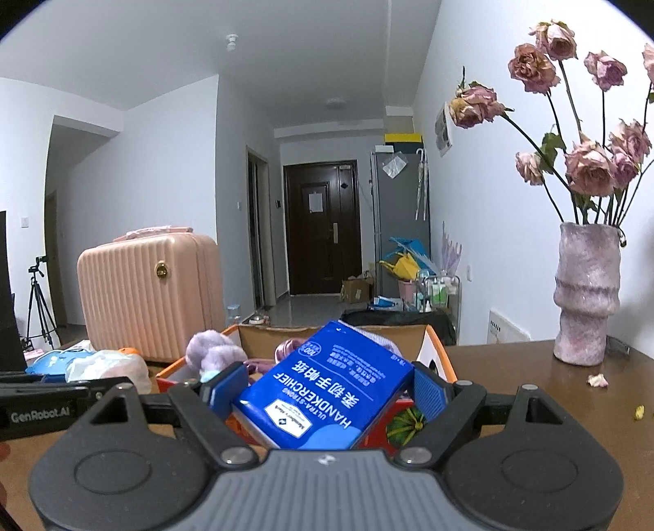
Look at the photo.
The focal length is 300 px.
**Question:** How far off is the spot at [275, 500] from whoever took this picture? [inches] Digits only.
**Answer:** 1.7

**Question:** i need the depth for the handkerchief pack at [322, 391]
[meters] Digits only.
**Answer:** 0.115

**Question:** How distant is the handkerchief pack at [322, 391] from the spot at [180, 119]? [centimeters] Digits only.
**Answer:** 328.2

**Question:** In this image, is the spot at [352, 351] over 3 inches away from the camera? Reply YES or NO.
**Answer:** YES

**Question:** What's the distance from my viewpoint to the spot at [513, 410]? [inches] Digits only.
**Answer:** 2.8

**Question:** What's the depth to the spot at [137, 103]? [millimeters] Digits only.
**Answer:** 2443

